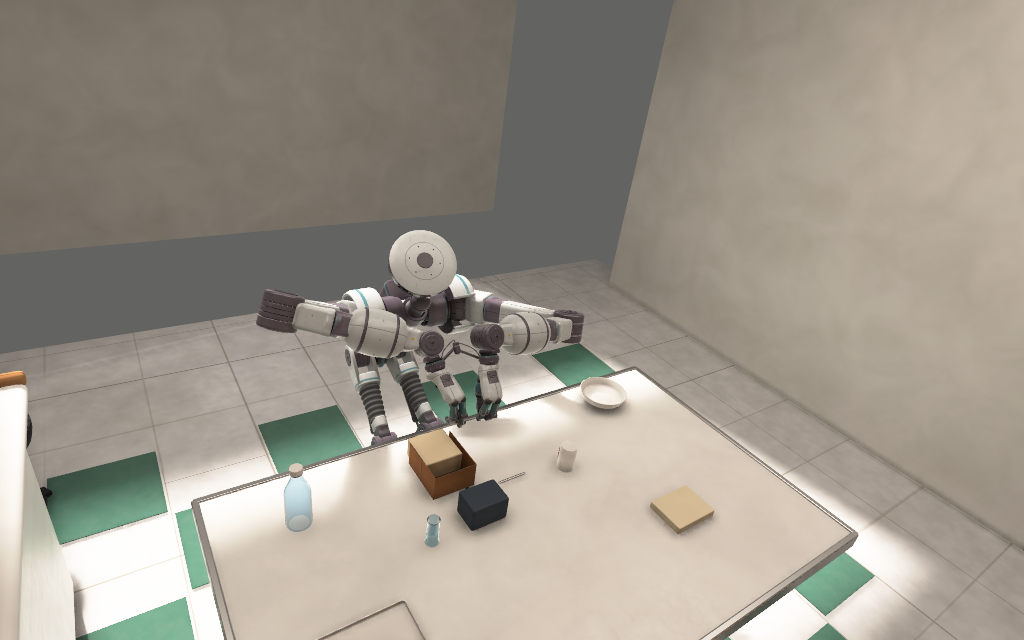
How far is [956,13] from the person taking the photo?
9.561 ft

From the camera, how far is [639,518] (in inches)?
70.28

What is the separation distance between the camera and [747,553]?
5.644 ft

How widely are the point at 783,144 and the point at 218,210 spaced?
14.608ft

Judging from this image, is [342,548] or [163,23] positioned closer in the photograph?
[342,548]

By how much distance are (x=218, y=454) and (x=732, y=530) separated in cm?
241.4

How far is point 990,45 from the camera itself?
9.278 ft

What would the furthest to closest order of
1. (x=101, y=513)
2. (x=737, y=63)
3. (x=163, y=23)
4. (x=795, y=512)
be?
(x=163, y=23) → (x=737, y=63) → (x=101, y=513) → (x=795, y=512)

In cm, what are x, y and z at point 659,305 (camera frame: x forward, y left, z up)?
(487.3, -121.2, 11.9)

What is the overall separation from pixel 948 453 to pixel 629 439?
234.5cm

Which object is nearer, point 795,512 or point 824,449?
point 795,512

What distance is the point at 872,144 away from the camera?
3.33 metres

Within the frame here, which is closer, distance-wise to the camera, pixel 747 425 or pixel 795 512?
pixel 795 512

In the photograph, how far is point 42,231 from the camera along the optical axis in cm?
447.4

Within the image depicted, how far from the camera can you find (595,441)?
207.3 cm

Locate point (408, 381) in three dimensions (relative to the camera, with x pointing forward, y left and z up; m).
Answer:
(2.630, 0.459, -0.273)

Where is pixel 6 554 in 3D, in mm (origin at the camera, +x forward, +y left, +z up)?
(1360, 1160, -538)

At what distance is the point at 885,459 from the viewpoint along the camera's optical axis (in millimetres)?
3577

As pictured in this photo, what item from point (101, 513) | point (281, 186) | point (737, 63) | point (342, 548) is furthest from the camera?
point (281, 186)

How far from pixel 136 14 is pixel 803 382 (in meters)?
5.26

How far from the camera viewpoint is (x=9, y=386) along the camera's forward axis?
184.9cm

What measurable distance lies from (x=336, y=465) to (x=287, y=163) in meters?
4.13

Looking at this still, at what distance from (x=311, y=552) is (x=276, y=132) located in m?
4.41
